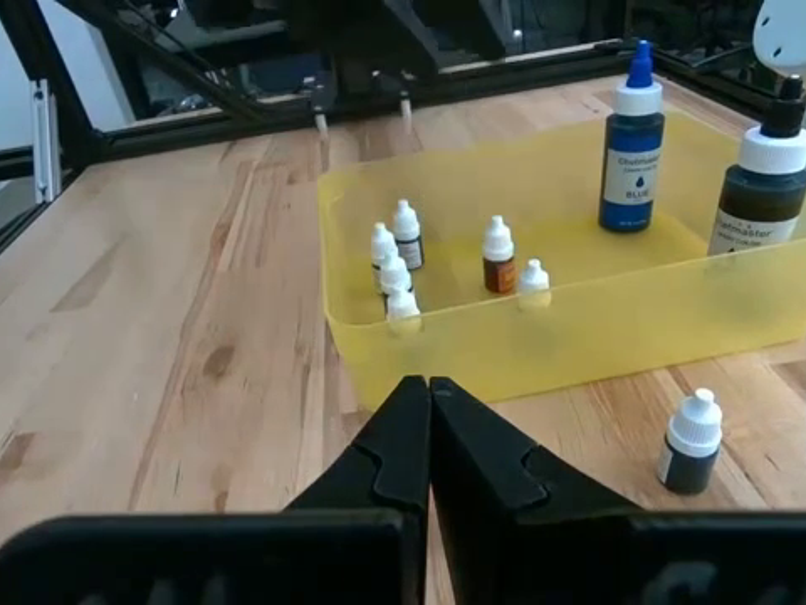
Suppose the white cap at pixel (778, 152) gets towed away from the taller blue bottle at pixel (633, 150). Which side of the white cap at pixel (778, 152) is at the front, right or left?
right

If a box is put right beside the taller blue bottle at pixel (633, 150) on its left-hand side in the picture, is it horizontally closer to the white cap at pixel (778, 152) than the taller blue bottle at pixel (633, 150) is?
no

